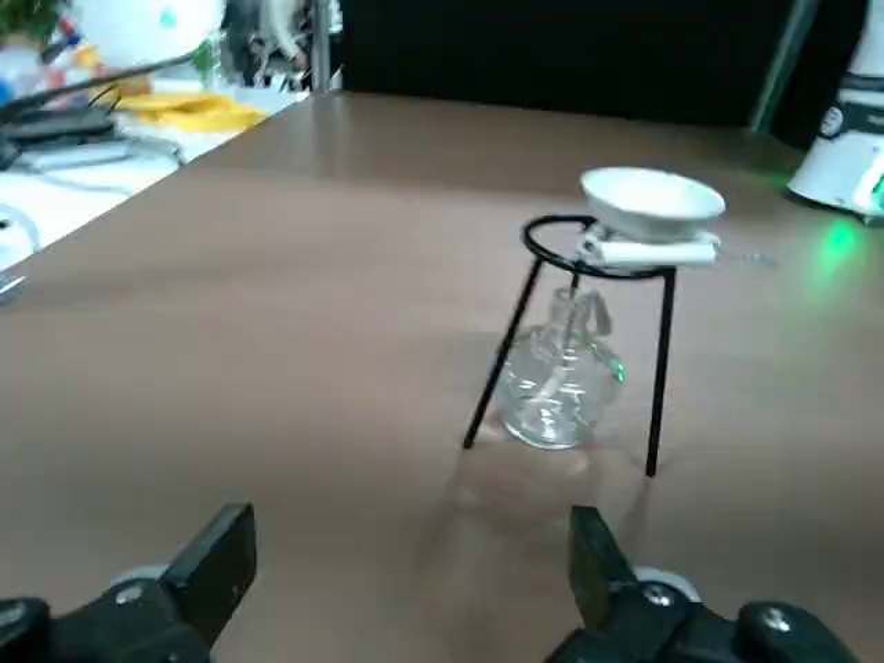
(1) Please report the left/right offset of the clay triangle at column 651, row 249 from the gripper.
Solution: right: 10.3 centimetres
(2) how much left or right till im lined up with the alcohol lamp at column 558, row 386
Solution: right: 7.3 centimetres
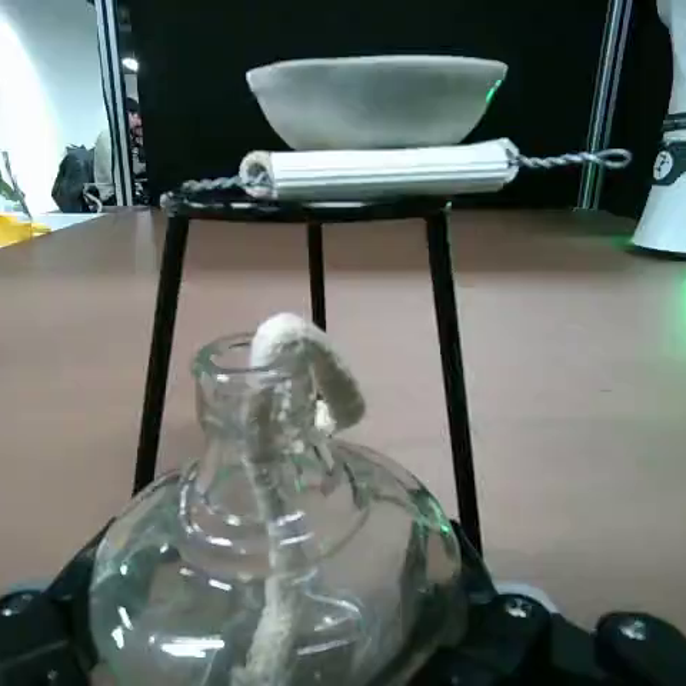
(3) Please report the left/right offset of the tripod at column 452, row 356 from the gripper.
Solution: right: 4.5 centimetres
(4) how much left or right till im lined up with the clay triangle at column 388, row 173
Solution: right: 2.5 centimetres
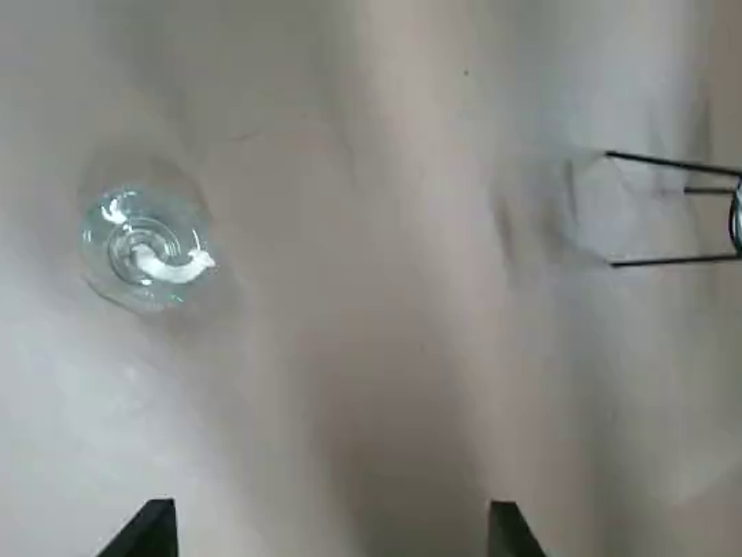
(5) Please report the left/right offset of the alcohol lamp at column 141, row 249 from the gripper.
Solution: left: 15.2 centimetres
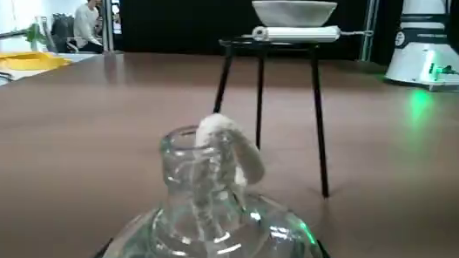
(6) Please report the left/right offset of the clay triangle at column 296, row 33 from the gripper.
Solution: right: 5.1 centimetres
